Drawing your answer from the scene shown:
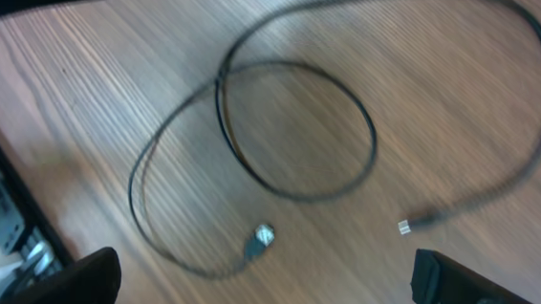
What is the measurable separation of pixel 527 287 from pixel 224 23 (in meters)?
0.302

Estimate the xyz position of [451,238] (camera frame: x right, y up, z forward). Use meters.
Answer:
(0.128, -0.061, 0.217)

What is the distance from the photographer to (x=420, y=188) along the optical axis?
223 millimetres

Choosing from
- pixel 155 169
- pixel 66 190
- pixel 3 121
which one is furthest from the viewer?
pixel 3 121

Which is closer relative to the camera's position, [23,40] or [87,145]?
[87,145]

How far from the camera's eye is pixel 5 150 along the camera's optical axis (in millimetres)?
425

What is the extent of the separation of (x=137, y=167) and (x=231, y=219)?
0.403ft

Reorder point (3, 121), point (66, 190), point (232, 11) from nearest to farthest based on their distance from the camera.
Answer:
point (232, 11) < point (66, 190) < point (3, 121)

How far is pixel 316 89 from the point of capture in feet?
0.810

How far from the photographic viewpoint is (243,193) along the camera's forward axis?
0.919 feet

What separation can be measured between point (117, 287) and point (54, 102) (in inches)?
14.55

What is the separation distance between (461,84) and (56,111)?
1.390 feet

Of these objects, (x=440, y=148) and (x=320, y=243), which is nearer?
(x=440, y=148)

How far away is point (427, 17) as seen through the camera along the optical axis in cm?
21.3

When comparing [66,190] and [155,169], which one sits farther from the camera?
[66,190]

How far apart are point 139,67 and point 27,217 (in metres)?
0.246

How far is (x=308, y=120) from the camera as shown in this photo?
252mm

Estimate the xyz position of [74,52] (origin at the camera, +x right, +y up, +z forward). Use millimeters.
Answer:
(-226, 115, 354)

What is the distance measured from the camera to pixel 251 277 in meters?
0.283

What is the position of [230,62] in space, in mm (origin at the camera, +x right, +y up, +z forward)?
(-35, 80, 276)

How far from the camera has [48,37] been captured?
1.217ft

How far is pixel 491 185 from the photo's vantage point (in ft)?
0.674

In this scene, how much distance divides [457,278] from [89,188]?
38.6cm
